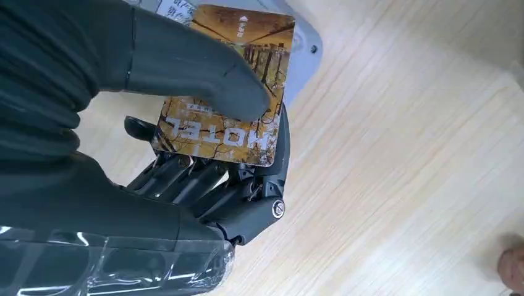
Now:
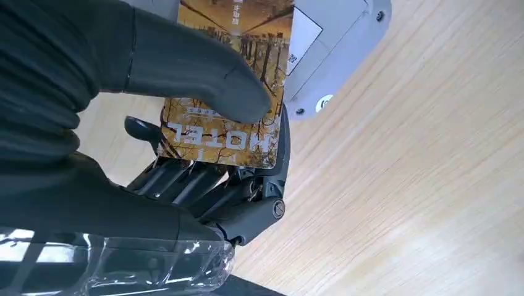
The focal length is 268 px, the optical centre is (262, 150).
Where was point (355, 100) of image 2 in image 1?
[303, 123]
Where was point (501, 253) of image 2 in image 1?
[447, 259]
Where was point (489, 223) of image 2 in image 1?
[432, 231]
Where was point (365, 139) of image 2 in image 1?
[315, 158]
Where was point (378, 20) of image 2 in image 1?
[312, 52]
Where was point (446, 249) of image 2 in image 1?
[400, 260]
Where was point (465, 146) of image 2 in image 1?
[400, 161]
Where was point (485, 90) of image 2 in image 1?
[407, 112]
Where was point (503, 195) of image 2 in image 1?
[439, 203]
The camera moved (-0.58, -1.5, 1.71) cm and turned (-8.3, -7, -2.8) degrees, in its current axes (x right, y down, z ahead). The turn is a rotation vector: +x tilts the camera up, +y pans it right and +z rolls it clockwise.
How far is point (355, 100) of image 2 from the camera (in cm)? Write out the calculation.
In image 1: (303, 123)
Lens distortion: small
With the camera's turn undone = (303, 123) rotated by (8.3, 7, 2.8) degrees = (341, 85)
Shift in y = 85 − 100 = -15 px
Pixels from centre = 85 − 150 = -65 px
Depth = (focal length × move down − pixels from centre × move ahead) ÷ shift = (268 × (-1.5) − (-65) × 1.71) ÷ (-15) = (-402 − (-111.15)) ÷ (-15) = -290.85 ÷ (-15) = 19.4 cm
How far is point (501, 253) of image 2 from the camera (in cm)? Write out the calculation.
In image 1: (447, 259)
Lens distortion: small
With the camera's turn undone = (447, 259) rotated by (8.3, 7, 2.8) degrees = (483, 234)
Shift in y = 234 − 253 = -19 px
Pixels from centre = 234 − 150 = 84 px
Depth = (focal length × move down − pixels from centre × move ahead) ÷ shift = (268 × (-1.5) − 84 × 1.71) ÷ (-19) = (-402 − 143.64) ÷ (-19) = -545.64 ÷ (-19) = 28.7 cm
